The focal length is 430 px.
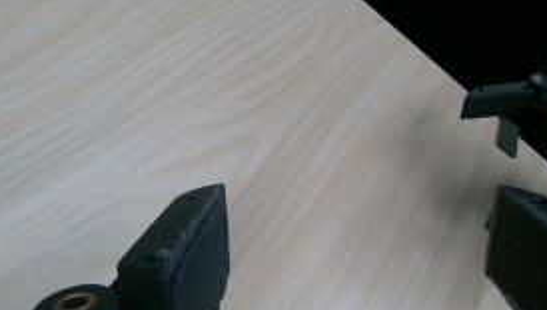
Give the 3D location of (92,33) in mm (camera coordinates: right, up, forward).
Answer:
(-99, 67, 259)

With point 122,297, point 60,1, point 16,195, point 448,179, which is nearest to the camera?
point 122,297

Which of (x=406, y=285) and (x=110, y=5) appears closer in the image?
(x=406, y=285)

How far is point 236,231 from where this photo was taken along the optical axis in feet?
0.72

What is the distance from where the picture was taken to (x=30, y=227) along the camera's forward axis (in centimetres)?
18.7

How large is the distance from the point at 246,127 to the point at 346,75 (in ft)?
0.35

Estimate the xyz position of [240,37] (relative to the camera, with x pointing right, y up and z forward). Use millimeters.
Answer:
(-21, 80, 307)

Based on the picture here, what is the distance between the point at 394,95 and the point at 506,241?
26.5cm

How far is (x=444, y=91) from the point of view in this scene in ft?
1.22

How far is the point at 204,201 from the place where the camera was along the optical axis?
9.2 cm

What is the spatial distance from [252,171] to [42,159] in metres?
0.10

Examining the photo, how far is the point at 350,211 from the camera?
25.6 centimetres

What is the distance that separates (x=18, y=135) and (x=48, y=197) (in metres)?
0.03

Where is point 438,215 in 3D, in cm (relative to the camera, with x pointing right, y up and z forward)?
(11.2, -4.1, 28.2)

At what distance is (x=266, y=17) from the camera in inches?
13.04

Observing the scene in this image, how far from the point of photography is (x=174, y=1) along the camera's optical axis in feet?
0.99

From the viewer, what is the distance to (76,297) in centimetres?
6.9

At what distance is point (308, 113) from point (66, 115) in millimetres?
140

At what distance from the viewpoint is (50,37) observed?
0.25 m

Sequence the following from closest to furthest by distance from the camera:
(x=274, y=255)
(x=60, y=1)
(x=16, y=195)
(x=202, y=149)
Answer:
(x=16, y=195)
(x=274, y=255)
(x=202, y=149)
(x=60, y=1)

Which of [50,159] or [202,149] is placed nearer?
[50,159]

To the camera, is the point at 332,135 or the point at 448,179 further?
the point at 448,179
